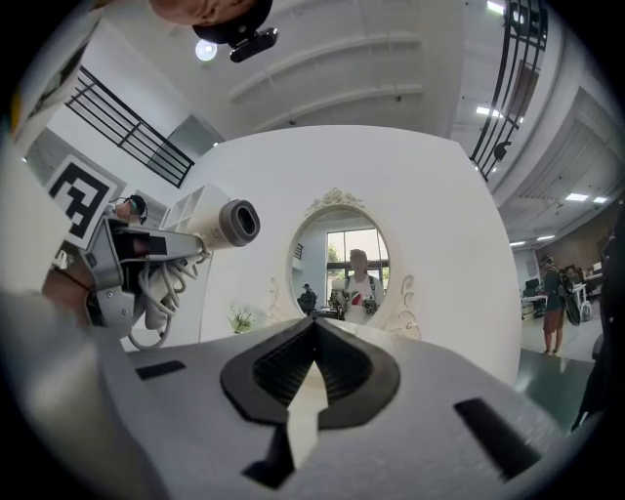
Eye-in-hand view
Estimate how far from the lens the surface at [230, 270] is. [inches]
35

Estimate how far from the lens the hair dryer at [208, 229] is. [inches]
8

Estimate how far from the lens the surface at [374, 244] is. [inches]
25

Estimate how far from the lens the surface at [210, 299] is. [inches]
35

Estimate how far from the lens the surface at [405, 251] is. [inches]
21

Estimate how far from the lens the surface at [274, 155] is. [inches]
48

